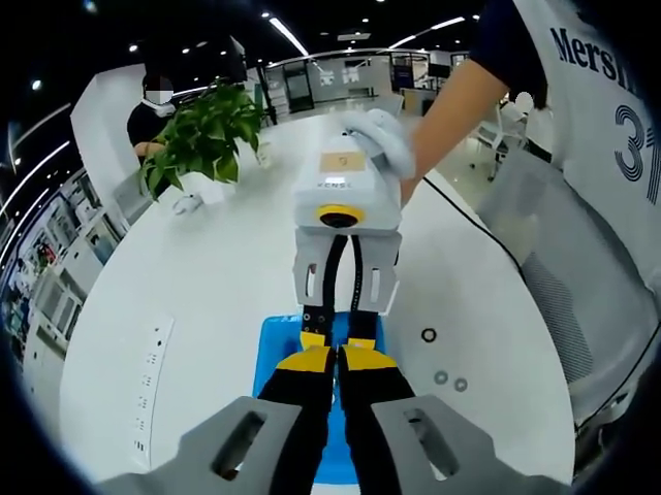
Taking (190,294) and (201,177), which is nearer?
(190,294)

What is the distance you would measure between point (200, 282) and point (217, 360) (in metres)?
0.169

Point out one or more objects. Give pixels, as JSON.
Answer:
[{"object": "white jersey", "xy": [599, 135]}]

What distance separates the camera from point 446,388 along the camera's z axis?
172mm

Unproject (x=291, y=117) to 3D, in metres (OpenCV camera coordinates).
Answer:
(-1.178, -3.636, 5.186)

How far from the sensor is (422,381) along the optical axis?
18.6cm

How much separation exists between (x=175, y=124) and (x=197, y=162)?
18.6 cm

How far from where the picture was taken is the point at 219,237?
43.7cm

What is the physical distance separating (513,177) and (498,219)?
88 millimetres

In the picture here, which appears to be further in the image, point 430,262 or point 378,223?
point 430,262

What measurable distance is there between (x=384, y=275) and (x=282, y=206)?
0.371 metres

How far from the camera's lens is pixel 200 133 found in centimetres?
37.7

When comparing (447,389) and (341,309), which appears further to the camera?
(341,309)

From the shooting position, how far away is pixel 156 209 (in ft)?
2.277

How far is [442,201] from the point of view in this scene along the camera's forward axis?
405 mm

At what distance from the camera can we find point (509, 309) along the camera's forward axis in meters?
0.214

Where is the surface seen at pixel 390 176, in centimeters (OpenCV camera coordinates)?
(3.6, -4.5, 13.0)

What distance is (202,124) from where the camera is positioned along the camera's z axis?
380 mm
